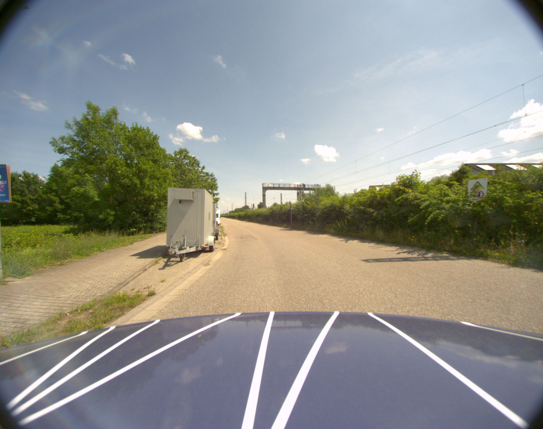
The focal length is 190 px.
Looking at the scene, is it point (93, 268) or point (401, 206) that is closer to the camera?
point (93, 268)

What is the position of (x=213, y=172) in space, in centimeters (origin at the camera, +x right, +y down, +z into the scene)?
(-875, -643, 2804)

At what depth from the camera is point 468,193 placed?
6.93 m

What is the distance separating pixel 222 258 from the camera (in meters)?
7.90

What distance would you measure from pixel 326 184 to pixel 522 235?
58554 millimetres

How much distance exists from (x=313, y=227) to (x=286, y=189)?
33531mm

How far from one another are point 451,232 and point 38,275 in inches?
527

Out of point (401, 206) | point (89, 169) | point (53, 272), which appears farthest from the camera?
point (89, 169)

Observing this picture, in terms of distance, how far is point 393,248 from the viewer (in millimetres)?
8353

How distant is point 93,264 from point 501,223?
13402mm

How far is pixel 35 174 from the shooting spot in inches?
1281

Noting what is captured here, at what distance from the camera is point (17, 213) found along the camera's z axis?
3069cm

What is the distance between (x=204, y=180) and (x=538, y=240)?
27.8 meters

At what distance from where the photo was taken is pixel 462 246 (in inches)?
264

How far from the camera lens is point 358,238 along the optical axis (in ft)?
35.3

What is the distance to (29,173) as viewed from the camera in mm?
32411

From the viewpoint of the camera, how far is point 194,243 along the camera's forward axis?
7.27m

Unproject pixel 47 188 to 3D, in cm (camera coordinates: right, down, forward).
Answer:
(-1425, -178, 1208)

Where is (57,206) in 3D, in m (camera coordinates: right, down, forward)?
(-31.89, -1.46, 28.25)

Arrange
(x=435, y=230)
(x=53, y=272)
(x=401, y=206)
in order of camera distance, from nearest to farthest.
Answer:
(x=53, y=272)
(x=435, y=230)
(x=401, y=206)

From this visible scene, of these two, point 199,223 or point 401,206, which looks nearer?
point 199,223

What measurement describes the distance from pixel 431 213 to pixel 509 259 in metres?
2.19

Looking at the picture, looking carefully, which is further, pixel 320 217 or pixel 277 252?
pixel 320 217
